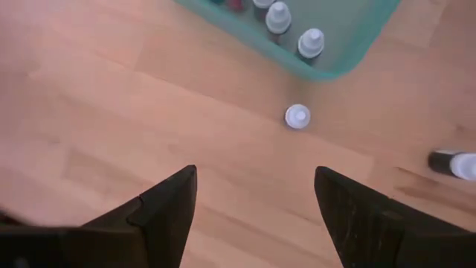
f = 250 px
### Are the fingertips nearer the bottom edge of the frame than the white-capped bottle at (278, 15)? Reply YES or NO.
YES.

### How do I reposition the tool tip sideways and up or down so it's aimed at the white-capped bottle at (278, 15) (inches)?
Right 0.6 inches; up 2.9 inches.

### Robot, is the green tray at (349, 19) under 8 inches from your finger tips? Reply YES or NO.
YES.

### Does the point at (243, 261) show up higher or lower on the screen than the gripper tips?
Lower.

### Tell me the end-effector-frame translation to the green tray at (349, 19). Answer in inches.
Right 3.1 inches; up 2.9 inches; forward 4.7 inches.

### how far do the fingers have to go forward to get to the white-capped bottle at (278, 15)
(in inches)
~3.3 inches.

